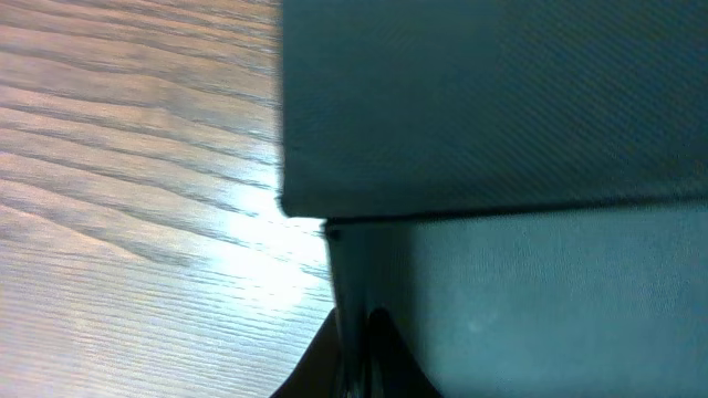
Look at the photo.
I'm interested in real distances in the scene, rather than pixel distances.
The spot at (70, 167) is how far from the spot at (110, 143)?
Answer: 24 mm.
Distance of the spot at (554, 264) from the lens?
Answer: 137 mm.
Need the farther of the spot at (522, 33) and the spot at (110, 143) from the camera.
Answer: The spot at (110, 143).
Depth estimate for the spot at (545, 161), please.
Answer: 124 mm.
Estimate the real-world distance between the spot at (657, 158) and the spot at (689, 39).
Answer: 37 mm.
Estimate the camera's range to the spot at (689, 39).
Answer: 109 mm.
